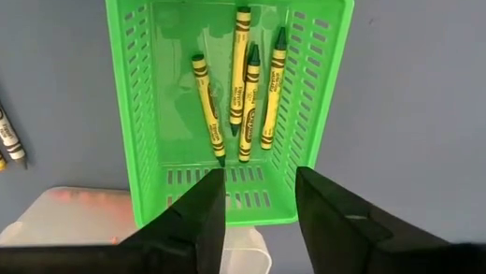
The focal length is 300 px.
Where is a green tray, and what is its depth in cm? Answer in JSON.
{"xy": [227, 98], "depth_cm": 21.7}
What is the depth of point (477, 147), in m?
0.280
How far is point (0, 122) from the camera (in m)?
0.198
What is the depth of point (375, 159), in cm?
27.0
